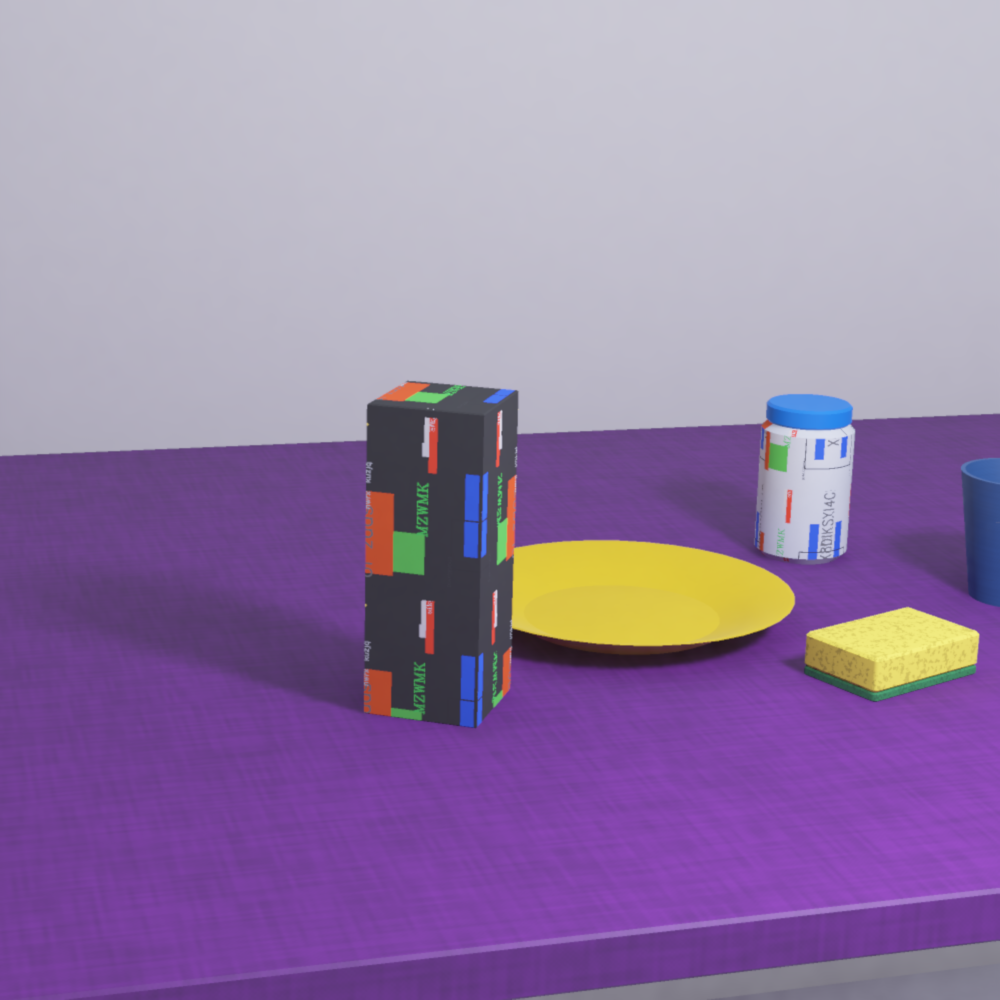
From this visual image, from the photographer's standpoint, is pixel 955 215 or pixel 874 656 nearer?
pixel 874 656

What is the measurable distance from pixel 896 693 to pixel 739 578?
0.208 metres

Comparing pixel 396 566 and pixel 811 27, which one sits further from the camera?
pixel 811 27

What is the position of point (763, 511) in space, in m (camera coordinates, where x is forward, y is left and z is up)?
(1.600, -0.203, -0.009)

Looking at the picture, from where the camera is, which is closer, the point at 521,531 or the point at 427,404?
the point at 427,404

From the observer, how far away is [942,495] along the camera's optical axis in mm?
1806

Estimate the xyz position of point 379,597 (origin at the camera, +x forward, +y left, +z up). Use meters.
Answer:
(1.245, 0.072, -0.058)

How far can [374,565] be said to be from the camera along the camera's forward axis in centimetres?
124.1

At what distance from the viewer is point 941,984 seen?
89.09 inches

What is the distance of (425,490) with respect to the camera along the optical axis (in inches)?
48.00

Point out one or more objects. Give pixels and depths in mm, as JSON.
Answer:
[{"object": "sponge", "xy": [891, 654], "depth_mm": 1310}, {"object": "plate", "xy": [640, 596], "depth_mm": 1494}]

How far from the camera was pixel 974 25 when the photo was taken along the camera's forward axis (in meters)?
2.010

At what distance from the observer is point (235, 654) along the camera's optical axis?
136.4 centimetres

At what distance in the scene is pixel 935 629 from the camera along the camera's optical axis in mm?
1360

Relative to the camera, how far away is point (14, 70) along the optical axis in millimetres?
1772

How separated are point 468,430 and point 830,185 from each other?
3.005 feet

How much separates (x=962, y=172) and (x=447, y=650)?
3.375 ft

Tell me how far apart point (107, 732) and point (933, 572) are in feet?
2.202
